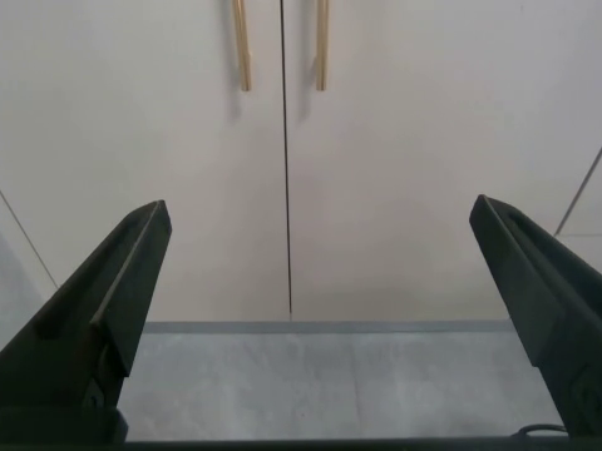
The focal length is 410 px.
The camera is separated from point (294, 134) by 18.6 in.
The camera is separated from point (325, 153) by 19.3 in.
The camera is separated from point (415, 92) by 17.5 in.
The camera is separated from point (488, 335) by 31.6 in.
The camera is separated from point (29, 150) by 18.7 in.
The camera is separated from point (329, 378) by 28.8 in.
